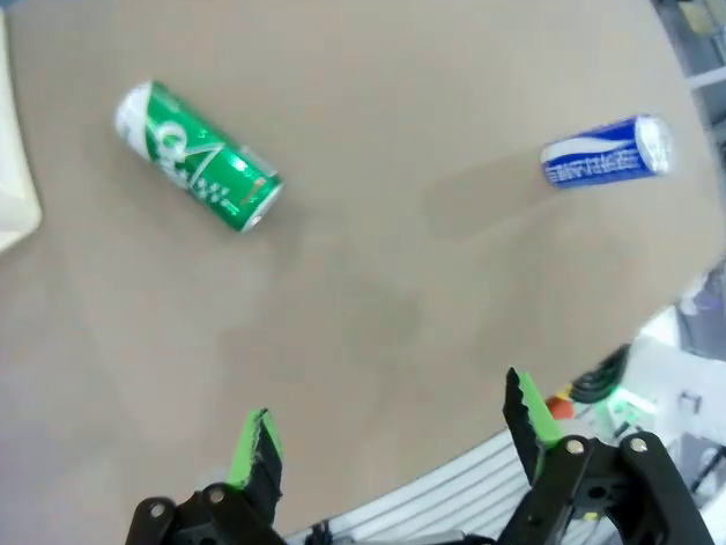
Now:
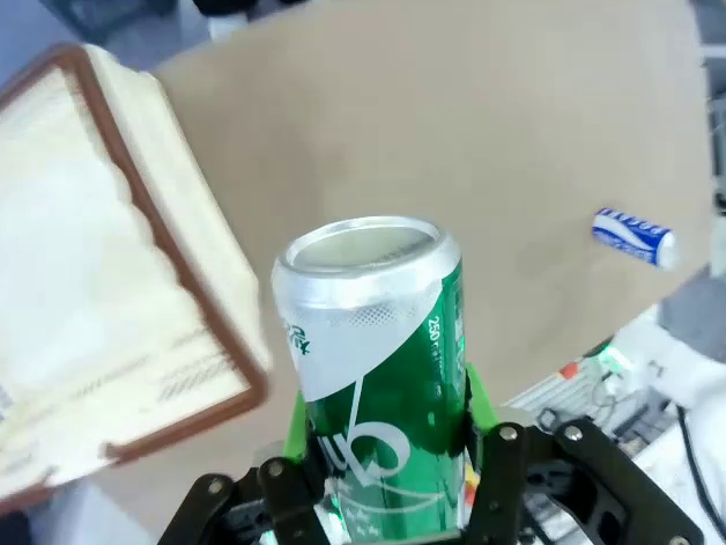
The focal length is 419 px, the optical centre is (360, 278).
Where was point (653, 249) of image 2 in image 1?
[630, 141]
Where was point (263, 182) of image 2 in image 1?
[61, 98]
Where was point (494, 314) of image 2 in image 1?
[396, 294]
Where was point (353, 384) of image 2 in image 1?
moved
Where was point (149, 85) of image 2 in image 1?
out of view
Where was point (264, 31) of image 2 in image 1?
out of view
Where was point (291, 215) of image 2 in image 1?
[85, 135]
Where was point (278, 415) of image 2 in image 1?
[75, 435]
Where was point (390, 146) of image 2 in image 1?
[208, 46]
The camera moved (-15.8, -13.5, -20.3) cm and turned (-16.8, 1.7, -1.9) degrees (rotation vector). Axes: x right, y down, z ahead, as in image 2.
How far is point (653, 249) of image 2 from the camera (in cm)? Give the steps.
In image 1: (630, 141)
Lens distortion: too large to triangulate
Depth ≈ 43.4 cm
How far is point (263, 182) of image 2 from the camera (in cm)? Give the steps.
In image 1: (61, 98)
Lens distortion: too large to triangulate
Depth ≈ 40.7 cm
